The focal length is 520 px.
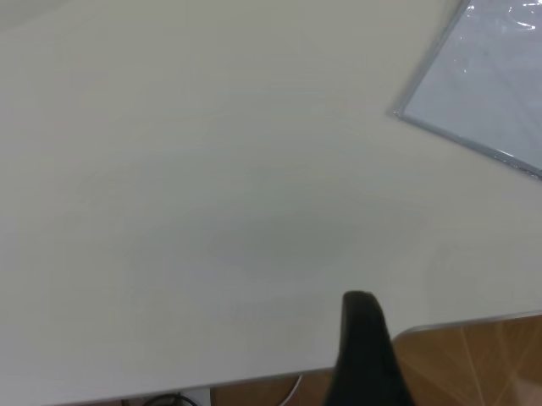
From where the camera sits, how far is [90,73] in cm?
59.8

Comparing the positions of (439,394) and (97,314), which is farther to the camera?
(439,394)

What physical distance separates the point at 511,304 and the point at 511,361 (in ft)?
2.650

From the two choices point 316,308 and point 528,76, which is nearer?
point 316,308

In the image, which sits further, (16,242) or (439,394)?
(439,394)

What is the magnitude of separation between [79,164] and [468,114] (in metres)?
0.409

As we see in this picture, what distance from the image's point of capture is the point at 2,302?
478mm

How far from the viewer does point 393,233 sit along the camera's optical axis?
49.2 cm

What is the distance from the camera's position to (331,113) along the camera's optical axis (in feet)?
1.834

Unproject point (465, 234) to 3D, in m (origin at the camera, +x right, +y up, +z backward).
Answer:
(0.176, -0.024, -0.488)

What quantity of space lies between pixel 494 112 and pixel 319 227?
0.739 feet

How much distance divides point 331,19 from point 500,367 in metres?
0.893

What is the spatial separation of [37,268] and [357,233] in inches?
11.93

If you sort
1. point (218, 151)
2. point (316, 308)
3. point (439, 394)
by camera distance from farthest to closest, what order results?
1. point (439, 394)
2. point (218, 151)
3. point (316, 308)

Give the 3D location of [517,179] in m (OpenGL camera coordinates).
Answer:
(0.236, 0.029, -0.513)

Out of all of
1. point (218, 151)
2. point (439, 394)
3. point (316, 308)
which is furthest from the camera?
point (439, 394)

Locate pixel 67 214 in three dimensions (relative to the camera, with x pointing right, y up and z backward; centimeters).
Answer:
(-20.7, -0.5, -51.6)

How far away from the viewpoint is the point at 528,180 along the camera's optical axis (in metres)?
0.512

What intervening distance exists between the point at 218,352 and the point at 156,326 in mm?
61

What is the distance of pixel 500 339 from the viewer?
117.8 cm

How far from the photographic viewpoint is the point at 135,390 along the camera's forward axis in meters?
0.437

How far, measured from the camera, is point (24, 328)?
466 millimetres

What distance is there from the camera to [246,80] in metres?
0.584
